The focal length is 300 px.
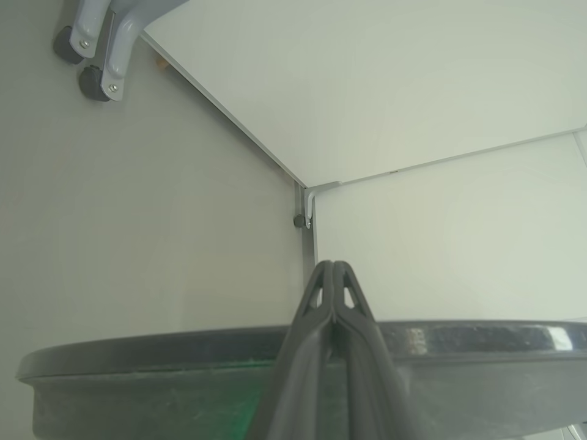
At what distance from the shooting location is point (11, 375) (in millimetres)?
416

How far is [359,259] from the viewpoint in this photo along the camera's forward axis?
1033mm

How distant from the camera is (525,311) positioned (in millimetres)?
767

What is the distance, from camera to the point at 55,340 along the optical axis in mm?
479

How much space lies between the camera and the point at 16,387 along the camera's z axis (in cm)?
41.5
